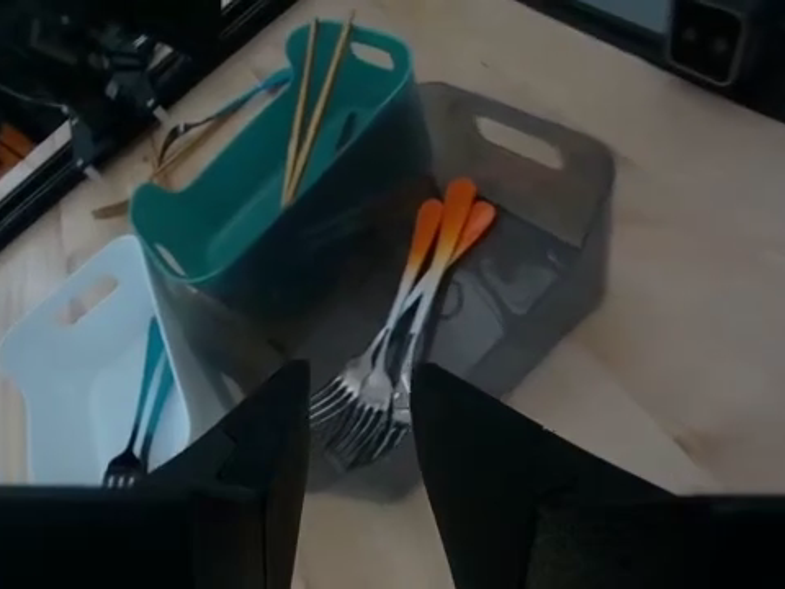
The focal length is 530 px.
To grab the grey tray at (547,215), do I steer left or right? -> right
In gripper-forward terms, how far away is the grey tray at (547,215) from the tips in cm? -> 19.3 centimetres
